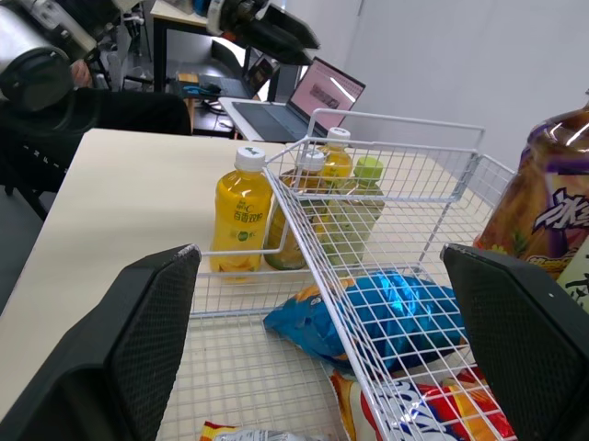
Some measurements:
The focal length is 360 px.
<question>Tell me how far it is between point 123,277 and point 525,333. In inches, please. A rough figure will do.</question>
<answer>roughly 3 in</answer>
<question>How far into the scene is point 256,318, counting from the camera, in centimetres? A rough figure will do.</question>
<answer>roughly 37 cm</answer>
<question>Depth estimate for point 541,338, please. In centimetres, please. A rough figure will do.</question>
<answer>roughly 6 cm</answer>
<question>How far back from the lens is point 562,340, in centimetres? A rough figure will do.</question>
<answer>roughly 6 cm</answer>
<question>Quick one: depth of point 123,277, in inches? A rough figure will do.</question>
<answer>roughly 3 in</answer>
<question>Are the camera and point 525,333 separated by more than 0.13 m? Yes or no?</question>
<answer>no</answer>
